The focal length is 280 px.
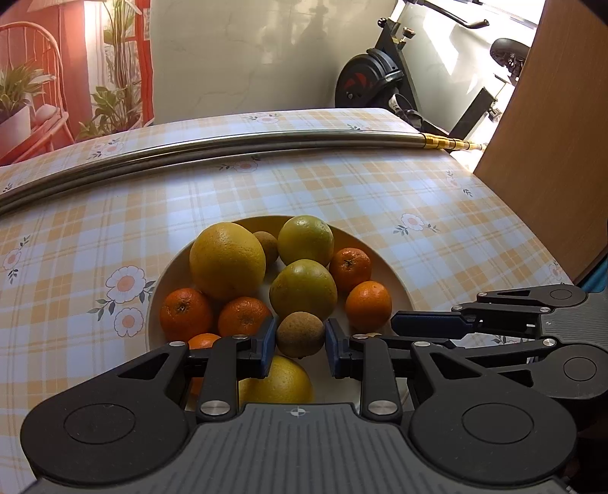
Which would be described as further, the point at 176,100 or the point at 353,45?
the point at 353,45

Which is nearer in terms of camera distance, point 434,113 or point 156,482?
point 156,482

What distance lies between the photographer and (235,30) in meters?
0.975

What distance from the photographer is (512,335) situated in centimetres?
13.9

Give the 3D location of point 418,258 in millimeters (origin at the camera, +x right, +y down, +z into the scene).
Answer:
(125, 1, 279)

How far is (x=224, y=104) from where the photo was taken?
125.4 centimetres

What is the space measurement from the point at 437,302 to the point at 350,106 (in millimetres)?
1253

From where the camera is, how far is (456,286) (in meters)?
0.262

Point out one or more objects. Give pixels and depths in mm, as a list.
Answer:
- bowl (387, 279): 225 mm
- large yellow citrus (227, 260): 179 mm
- mandarin (368, 305): 196 mm
- metal pole (228, 142): 331 mm
- green-yellow citrus (303, 289): 182 mm
- desk (380, 197): 337 mm

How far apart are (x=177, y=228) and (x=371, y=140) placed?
1.034 feet

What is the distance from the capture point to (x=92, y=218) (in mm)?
250

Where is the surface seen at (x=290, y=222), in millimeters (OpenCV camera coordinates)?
(-6, -27, 220)

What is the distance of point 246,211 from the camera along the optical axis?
287 mm

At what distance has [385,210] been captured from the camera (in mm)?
322

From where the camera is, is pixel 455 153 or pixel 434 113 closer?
pixel 455 153

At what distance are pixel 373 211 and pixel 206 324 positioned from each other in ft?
0.742

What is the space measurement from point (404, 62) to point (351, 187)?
0.963 m

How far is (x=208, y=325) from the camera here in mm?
175
